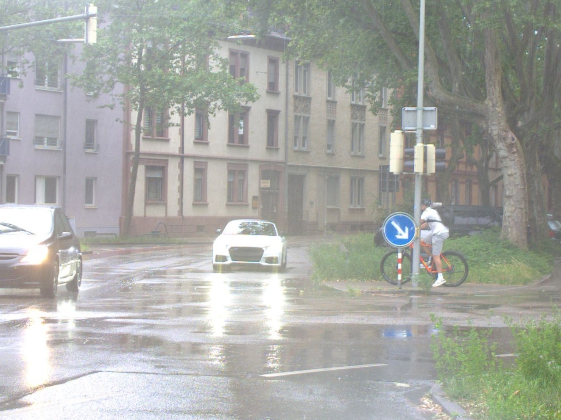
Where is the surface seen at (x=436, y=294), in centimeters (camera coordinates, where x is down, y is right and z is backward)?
(157, 291, -2724)

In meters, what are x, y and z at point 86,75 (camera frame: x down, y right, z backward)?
(-6.03, -8.75, -65.18)

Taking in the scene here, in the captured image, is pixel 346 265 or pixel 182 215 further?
pixel 182 215

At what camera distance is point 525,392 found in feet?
35.6

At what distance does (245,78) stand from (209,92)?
9.26 ft

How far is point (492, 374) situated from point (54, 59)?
45.9m

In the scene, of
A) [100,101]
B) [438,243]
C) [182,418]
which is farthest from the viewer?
[100,101]

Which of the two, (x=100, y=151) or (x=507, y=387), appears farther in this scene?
(x=100, y=151)

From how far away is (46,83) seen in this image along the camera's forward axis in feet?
218

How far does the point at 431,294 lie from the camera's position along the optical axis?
2730cm

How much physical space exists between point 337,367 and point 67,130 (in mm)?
42498

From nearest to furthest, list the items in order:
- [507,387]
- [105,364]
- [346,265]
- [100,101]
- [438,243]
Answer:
[507,387]
[105,364]
[438,243]
[346,265]
[100,101]

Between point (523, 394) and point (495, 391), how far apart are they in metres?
0.36

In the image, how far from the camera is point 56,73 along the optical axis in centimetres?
5591

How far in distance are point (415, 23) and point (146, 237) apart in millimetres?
28552

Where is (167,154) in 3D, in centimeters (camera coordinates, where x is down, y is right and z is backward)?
(-287, -584, -7498)

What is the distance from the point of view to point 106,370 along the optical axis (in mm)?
12594

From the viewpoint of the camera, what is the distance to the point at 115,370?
41.4 ft

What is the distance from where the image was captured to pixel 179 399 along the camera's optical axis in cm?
1095

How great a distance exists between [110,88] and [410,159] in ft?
122

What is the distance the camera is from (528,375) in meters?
11.5

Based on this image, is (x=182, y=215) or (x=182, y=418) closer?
(x=182, y=418)

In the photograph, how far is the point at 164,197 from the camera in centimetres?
7539
